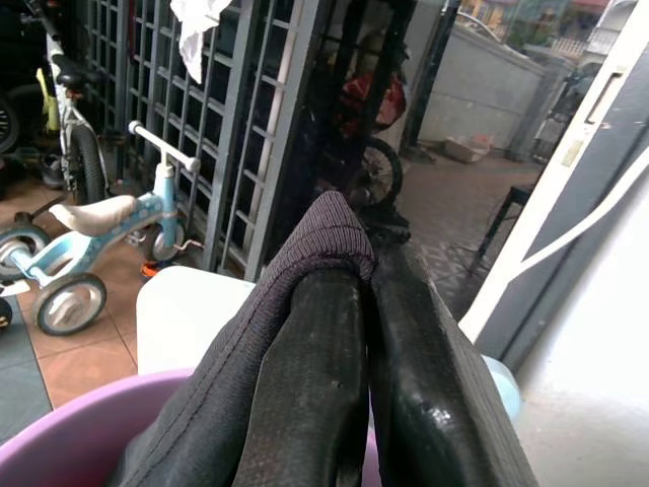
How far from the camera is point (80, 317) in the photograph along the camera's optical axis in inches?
41.95

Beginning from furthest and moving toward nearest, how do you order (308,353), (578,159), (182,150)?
1. (182,150)
2. (578,159)
3. (308,353)

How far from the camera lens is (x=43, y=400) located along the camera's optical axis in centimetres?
92.5

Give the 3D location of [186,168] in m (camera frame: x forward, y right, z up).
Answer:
(1.301, -0.437, 0.216)

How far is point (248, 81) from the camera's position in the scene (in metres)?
1.113

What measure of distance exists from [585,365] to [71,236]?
48.05 inches

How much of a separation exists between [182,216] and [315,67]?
671mm

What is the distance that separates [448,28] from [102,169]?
1.083 meters

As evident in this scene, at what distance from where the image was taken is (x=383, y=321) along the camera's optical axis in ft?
0.230

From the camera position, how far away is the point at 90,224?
1.099m

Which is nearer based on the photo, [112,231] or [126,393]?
[126,393]

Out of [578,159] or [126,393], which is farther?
[578,159]

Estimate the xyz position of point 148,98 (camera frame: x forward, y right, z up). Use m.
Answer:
(1.454, -0.622, 0.489)

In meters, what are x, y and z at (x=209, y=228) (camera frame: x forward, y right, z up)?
(1.296, -0.362, 0.027)

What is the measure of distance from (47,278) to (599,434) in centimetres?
126.5

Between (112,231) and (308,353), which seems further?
(112,231)

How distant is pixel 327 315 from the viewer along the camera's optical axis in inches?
2.66

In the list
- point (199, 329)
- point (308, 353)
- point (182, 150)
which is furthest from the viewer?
point (182, 150)

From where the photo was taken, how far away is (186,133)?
132.9 centimetres

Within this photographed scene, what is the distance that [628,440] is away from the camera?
61.2 cm

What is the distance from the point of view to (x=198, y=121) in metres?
1.319

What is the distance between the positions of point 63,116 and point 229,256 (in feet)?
2.522

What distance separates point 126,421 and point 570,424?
0.679 meters
